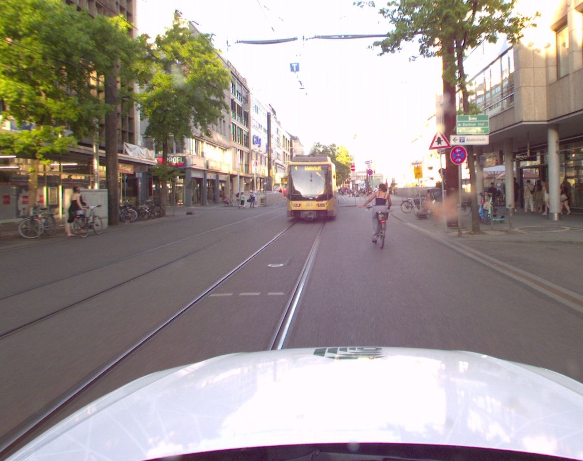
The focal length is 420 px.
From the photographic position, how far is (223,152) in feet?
184

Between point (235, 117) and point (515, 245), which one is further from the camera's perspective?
point (235, 117)

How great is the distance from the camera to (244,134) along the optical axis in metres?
66.3

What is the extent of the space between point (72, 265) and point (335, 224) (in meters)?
11.1

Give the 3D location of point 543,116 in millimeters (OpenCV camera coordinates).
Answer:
(9807, -4364, 14850)

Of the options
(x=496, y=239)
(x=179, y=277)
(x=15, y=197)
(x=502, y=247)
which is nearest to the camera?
(x=179, y=277)

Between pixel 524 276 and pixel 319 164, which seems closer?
pixel 524 276

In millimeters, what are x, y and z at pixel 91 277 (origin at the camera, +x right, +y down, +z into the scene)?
(-3690, 823, 8596)

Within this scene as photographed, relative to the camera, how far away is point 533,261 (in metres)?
8.27

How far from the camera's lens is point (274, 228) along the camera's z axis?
1776 cm

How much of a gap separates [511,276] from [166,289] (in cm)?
585

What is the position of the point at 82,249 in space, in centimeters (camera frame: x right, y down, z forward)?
(-566, 44, 1256)

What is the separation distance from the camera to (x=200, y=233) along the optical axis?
1676cm

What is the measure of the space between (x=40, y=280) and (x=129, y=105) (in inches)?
756

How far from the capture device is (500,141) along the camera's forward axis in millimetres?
20870

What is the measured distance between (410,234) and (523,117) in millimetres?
6617

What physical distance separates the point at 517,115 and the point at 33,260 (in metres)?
16.5

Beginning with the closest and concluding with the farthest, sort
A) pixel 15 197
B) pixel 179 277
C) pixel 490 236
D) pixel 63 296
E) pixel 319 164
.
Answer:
pixel 63 296 → pixel 179 277 → pixel 490 236 → pixel 319 164 → pixel 15 197

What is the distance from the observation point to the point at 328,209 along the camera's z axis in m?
19.9

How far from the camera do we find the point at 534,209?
23.3m

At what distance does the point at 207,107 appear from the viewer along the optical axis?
2403 cm

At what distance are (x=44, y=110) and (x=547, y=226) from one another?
701 inches

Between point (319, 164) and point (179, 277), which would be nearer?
point (179, 277)
